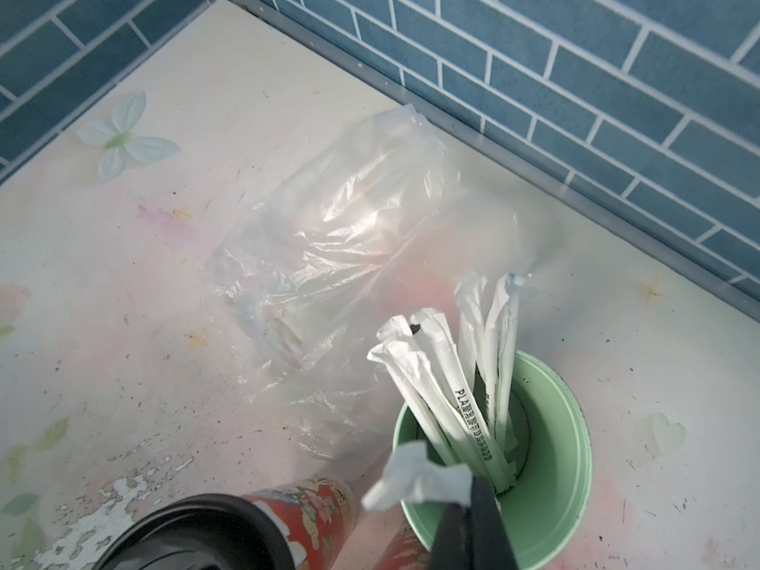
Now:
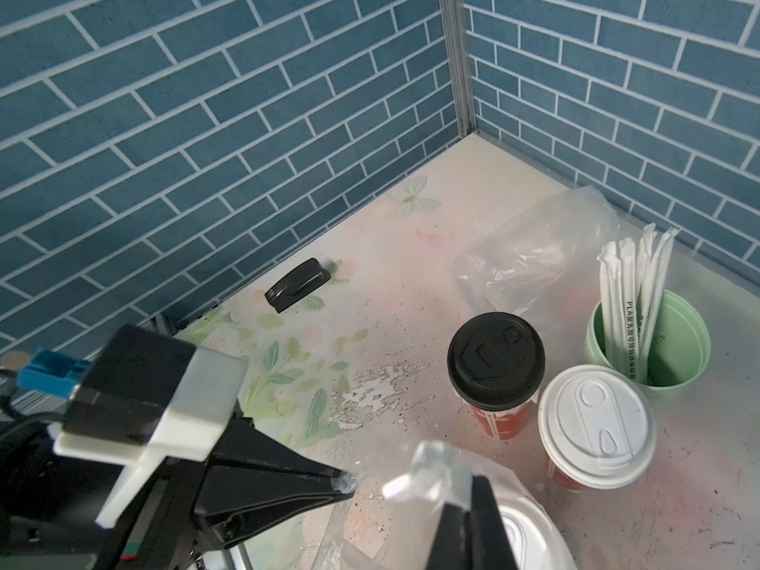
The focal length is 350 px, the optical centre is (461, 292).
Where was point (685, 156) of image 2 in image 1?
[544, 45]
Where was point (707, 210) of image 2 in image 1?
[578, 133]
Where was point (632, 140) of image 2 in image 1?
[466, 15]
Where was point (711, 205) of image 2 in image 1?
[583, 126]
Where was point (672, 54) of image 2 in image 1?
out of view
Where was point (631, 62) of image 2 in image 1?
out of view
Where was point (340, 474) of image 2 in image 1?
out of view
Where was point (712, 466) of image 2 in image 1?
[593, 503]
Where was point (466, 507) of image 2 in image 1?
on the gripper
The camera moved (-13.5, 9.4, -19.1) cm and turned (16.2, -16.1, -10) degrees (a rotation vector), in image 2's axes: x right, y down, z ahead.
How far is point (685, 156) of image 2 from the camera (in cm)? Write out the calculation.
Match in image 1: (544, 45)
Lens distortion: small, but non-square pixels can throw off triangulation
Depth by eye ≈ 50.5 cm
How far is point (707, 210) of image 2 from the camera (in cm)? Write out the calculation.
Match in image 1: (578, 133)
Lens distortion: small, but non-square pixels can throw off triangulation
Depth by eye ≈ 52.6 cm
